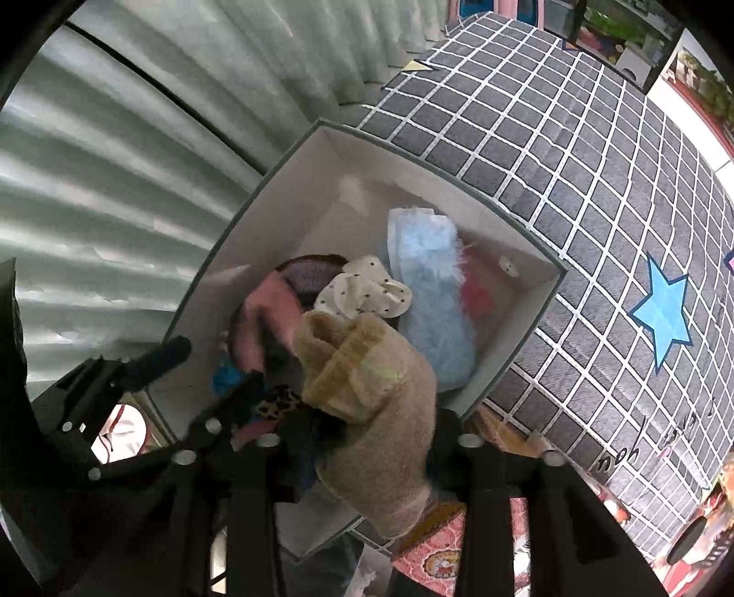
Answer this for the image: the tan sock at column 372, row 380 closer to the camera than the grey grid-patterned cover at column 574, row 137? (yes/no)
Yes
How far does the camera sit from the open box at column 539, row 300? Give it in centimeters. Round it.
About 15 centimeters from the camera.
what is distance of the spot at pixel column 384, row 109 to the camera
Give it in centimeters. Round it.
The camera is 27 centimeters from the spot at pixel column 384, row 109.
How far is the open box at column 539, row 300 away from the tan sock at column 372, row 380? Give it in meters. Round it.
Best guess: 0.13 meters.
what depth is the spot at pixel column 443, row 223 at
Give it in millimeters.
Depth: 195 millimeters.
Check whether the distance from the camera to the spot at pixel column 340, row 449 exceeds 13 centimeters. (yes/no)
No
